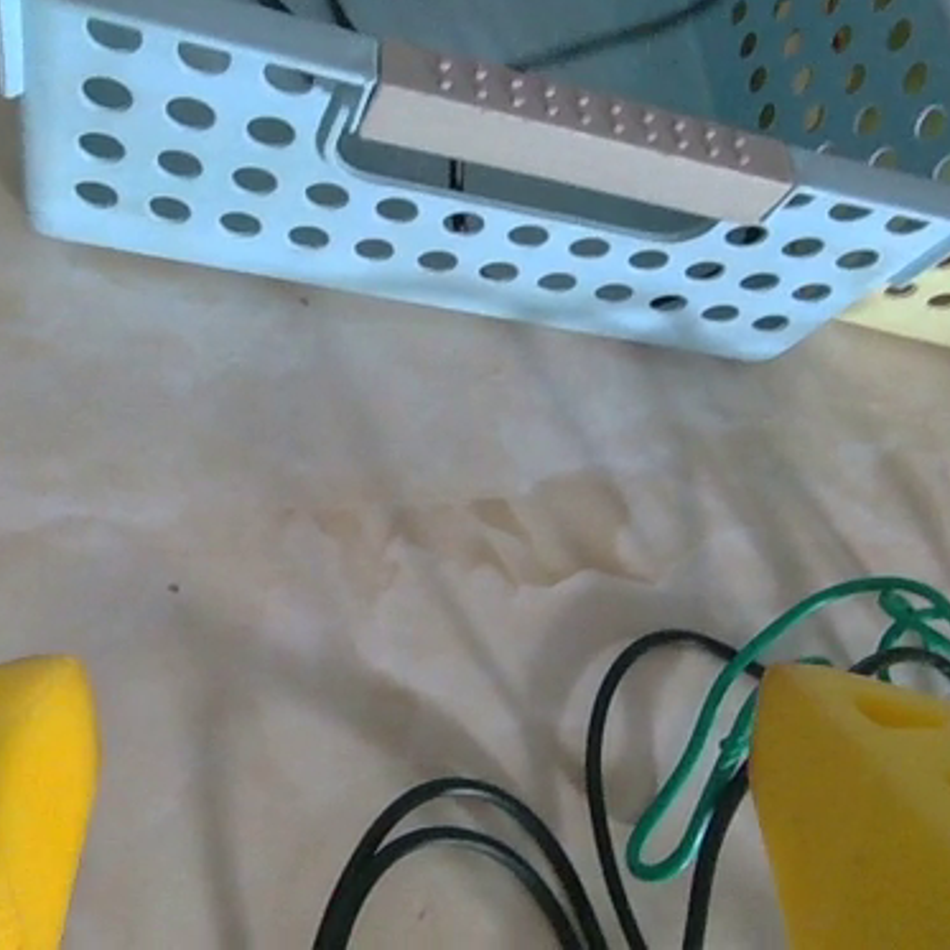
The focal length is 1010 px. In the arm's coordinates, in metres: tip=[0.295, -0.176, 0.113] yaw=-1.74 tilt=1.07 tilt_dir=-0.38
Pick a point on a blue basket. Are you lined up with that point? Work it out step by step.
Blue basket: at (508, 210)
Going straight down, the gripper lands at: (208, 840)
Offset right in the image: about 0.037 m
Offset up in the image: about 0.114 m
Image right, in the arm's axes = (cos(yaw), sin(yaw)) = (cos(-1.74), sin(-1.74)) = (-0.168, -0.986)
Image up, in the arm's axes = (-sin(yaw), cos(yaw)) = (0.986, -0.168)
Move = offset right * image right + offset up * image up = 0.037 * (-0.168, -0.986) + 0.114 * (0.986, -0.168) = (0.106, -0.056) m
Target = tip + move = (0.295, -0.176) + (0.106, -0.056) = (0.401, -0.232) m
Distance to move = sqrt(0.106^2 + (-0.056)^2) = 0.120 m
Lined up (within 0.02 m)? 0.120 >= 0.02, so no
